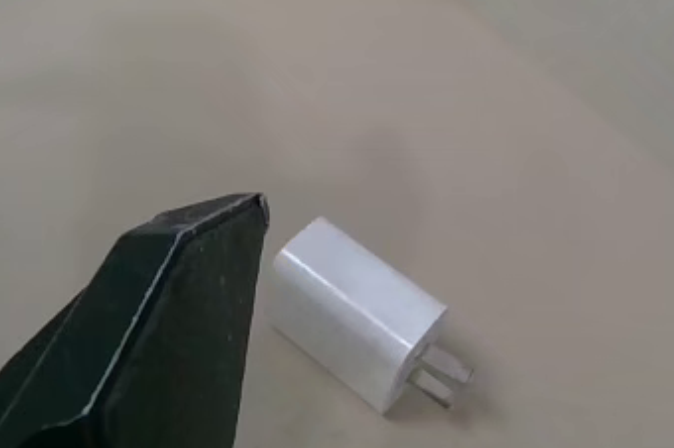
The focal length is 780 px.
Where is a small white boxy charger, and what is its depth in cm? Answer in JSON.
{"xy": [349, 312], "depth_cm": 20.8}
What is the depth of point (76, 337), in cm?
6.4
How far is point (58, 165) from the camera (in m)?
0.25
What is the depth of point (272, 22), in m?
0.33
